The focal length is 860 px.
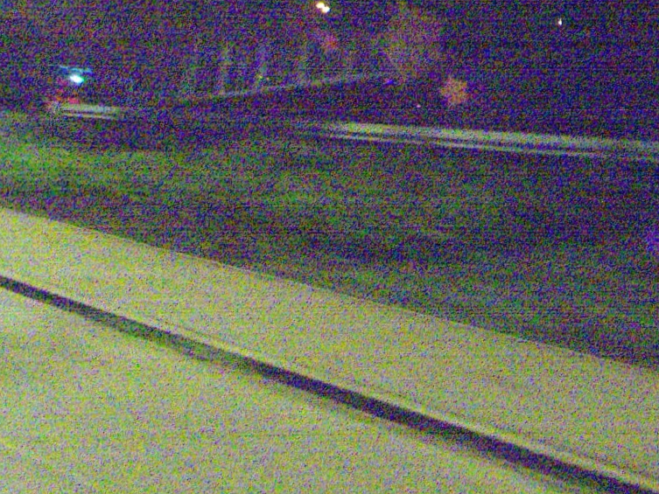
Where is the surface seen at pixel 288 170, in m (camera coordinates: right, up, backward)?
(-0.60, 1.17, -14.11)

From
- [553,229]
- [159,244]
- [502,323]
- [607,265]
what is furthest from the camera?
[159,244]

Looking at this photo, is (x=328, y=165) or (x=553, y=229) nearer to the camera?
(x=553, y=229)

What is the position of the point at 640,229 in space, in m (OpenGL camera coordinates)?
(3.67, 0.18, -9.80)

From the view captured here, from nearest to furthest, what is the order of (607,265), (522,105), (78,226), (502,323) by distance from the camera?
(502,323)
(607,265)
(78,226)
(522,105)

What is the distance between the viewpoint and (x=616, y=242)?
380 inches

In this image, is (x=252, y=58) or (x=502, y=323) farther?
(x=252, y=58)

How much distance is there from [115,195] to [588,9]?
1506 cm

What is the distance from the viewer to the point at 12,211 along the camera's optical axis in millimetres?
13977

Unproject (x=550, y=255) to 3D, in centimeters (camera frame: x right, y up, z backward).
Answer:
(251, -11, -966)

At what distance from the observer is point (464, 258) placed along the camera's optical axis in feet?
32.7

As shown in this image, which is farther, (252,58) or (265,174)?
(252,58)

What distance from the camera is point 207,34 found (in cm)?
3428

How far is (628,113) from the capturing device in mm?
20400

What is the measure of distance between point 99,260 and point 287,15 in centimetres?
2152

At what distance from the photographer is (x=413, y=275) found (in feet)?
31.6

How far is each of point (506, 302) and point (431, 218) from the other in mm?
2344

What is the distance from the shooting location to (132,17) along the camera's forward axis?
18.1 metres

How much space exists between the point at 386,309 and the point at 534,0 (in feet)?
14.1

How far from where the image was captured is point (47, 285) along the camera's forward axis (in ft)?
27.9

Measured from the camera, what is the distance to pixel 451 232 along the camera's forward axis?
33.7ft

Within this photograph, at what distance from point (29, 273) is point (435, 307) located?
3.89 metres

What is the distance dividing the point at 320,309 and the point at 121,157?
795 cm
